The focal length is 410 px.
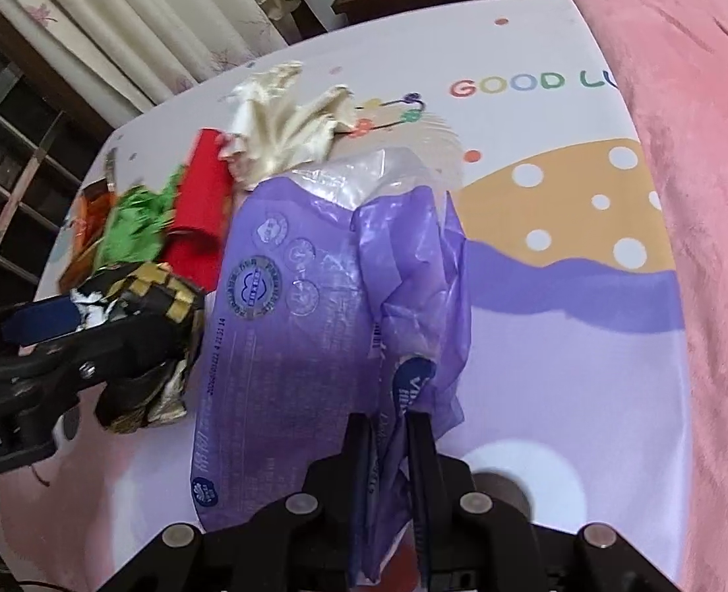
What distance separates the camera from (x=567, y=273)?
0.179 meters

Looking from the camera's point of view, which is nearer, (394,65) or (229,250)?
(229,250)

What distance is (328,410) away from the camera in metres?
0.119

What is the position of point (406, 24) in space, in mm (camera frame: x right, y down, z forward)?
(37, -266, 332)

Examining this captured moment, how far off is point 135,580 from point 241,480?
71 millimetres

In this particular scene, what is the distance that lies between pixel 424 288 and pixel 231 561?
0.275 feet

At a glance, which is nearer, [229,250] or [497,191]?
[229,250]

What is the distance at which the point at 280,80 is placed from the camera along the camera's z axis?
9.12 inches

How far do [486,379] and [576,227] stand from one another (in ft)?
0.300

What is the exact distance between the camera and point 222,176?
24.6 cm

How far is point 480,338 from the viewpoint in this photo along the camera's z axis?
0.183 m

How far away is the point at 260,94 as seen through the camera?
0.231 metres

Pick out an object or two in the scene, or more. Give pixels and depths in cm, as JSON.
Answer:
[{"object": "purple plastic bag", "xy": [303, 323], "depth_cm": 12.2}]

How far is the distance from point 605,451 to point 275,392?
5.27 inches

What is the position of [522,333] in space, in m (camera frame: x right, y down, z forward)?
(0.072, 0.017, 0.176)

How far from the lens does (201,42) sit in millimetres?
677

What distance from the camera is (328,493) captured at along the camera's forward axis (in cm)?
8.1

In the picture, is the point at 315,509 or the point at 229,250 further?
the point at 229,250
